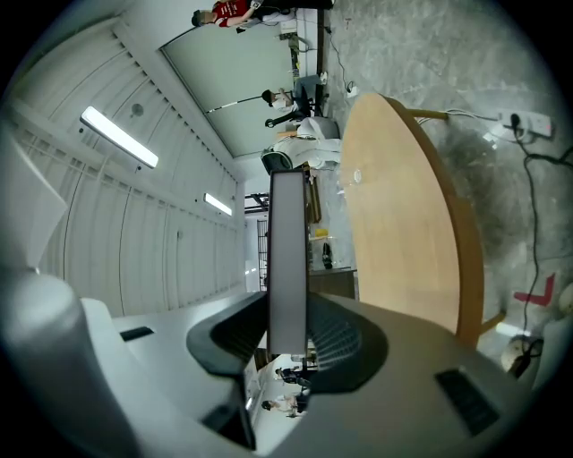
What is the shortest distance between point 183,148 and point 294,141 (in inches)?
102.75

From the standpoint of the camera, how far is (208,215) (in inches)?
127.18

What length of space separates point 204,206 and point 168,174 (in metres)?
1.237

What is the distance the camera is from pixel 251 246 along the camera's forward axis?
5.121 metres

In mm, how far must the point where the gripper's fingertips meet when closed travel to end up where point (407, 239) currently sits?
316

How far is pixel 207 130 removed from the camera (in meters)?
2.779

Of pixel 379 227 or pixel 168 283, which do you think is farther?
pixel 168 283

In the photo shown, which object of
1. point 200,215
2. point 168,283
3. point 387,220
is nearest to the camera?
point 387,220

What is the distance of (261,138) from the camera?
3598 millimetres

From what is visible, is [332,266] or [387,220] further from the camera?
[332,266]

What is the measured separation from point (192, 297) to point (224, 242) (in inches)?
77.72

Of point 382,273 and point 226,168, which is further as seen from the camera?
point 226,168

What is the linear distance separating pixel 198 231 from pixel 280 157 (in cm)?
257.8

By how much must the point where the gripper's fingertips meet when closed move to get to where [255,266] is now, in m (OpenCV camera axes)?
(-1.110, 1.452, 4.853)

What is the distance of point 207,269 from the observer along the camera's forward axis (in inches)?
116.10

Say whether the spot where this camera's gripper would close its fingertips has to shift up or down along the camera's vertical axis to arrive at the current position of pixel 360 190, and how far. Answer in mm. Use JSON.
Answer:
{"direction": "up", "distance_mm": 189}

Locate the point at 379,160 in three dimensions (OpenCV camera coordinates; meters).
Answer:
(0.266, -0.187, 0.314)

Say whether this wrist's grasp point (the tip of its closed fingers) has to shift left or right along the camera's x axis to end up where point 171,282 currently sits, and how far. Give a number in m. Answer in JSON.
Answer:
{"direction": "left", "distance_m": 1.946}

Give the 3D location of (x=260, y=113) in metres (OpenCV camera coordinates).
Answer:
(-0.613, -2.799, 2.722)

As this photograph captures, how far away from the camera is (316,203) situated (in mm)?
4235

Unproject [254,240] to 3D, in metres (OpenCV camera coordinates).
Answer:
(-1.175, 0.528, 5.149)

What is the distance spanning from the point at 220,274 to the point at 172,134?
3610mm

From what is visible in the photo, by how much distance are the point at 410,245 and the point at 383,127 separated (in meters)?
0.300

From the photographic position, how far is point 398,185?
0.255 metres

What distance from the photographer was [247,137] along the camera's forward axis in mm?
3502

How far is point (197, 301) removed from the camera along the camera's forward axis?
7.654ft

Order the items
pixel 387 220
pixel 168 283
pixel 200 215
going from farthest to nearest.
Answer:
pixel 200 215
pixel 168 283
pixel 387 220
